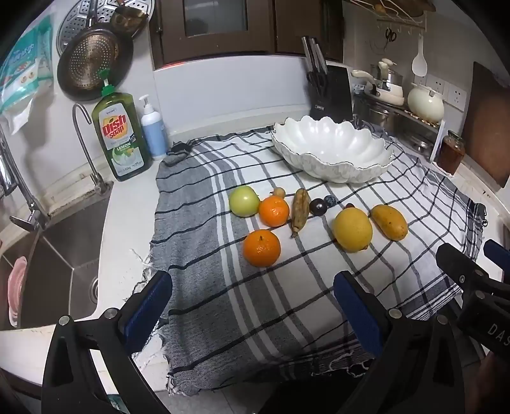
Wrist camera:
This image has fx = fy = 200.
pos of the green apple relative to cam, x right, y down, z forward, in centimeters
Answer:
(-1.4, -2.3, 28.6)
